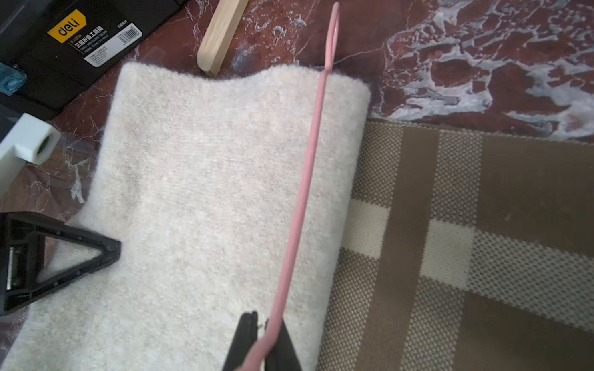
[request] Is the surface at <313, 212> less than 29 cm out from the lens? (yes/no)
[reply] yes
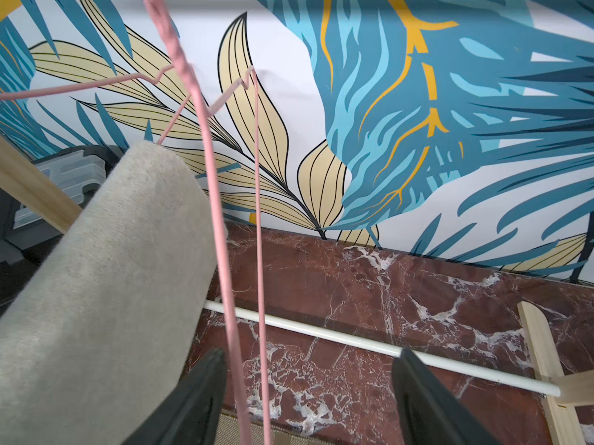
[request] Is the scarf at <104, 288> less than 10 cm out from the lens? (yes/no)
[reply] no
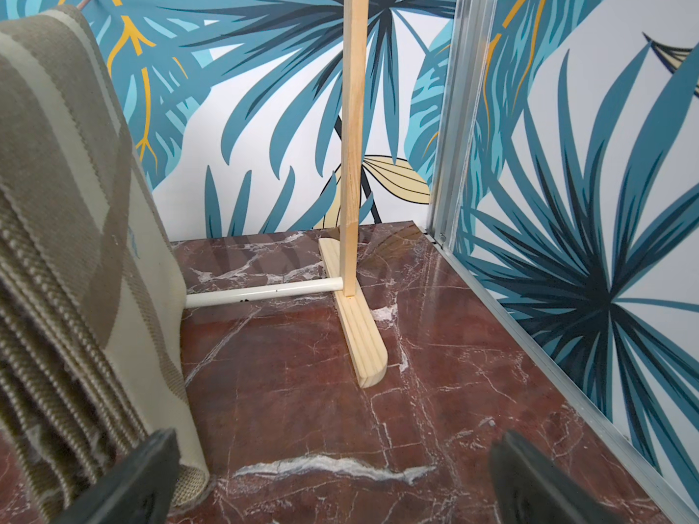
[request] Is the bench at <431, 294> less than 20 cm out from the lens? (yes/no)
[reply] no
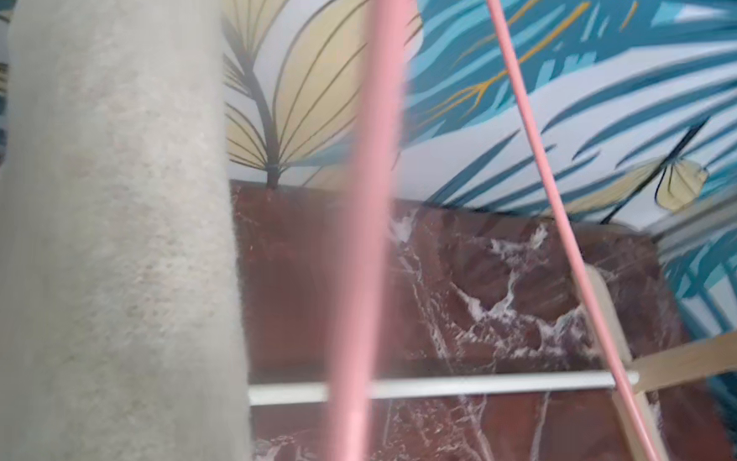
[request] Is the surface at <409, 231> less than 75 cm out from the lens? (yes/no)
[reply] yes
